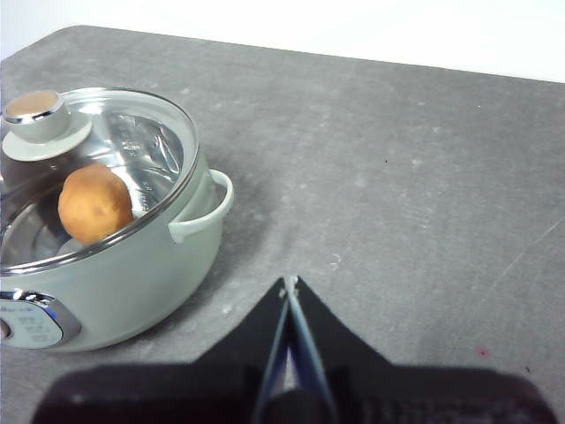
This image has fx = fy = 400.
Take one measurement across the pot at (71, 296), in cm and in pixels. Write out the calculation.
Real size ≈ 25.1 cm
Opposite edges: (114, 343), (118, 89)
Size in pixels = √((118 − 114)² + (343 − 89)²) = 254 px
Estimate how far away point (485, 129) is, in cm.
58.2
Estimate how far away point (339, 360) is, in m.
0.080
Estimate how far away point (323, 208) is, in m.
0.487
